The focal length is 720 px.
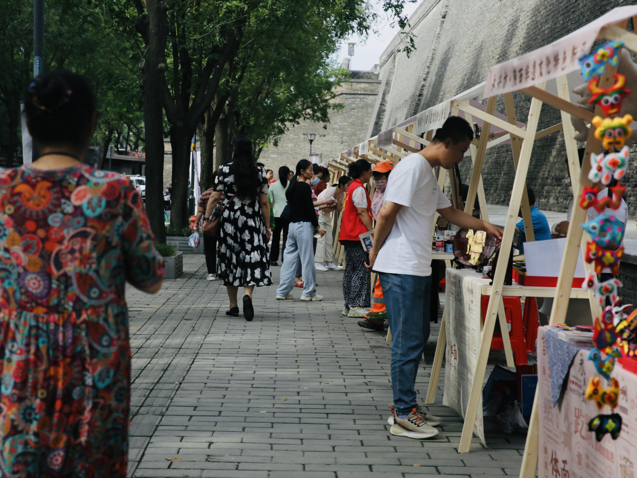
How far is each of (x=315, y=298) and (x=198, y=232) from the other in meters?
2.74

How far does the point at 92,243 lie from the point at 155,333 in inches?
217

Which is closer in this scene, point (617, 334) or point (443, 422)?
point (617, 334)

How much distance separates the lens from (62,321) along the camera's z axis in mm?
2209

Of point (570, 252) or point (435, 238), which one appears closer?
point (570, 252)

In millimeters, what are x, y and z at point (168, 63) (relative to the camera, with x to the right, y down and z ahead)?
(-3913, -4572, 18788)

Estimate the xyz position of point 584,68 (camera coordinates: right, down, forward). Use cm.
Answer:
(92, -59, 251)

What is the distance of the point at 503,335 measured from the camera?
5.85 metres

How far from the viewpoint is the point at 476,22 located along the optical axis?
37.6 m

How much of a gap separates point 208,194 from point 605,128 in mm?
9484

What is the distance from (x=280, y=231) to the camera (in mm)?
14764

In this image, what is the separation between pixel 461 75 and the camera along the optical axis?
37.7 metres

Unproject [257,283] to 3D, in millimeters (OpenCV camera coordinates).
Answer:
(-722, 517, 8475)

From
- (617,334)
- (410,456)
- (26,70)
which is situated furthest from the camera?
(26,70)

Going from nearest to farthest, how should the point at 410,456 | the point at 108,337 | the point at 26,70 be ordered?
the point at 108,337 < the point at 410,456 < the point at 26,70

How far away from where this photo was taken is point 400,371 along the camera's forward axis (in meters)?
4.53

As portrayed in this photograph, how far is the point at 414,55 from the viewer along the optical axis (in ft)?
173

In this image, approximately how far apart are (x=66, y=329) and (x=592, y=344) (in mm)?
2125

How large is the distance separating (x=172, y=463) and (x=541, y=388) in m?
2.05

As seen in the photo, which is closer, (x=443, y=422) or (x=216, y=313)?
(x=443, y=422)

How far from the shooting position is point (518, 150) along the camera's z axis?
18.3 ft

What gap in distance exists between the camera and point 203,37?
15.1 metres

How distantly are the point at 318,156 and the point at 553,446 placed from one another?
96.7 ft
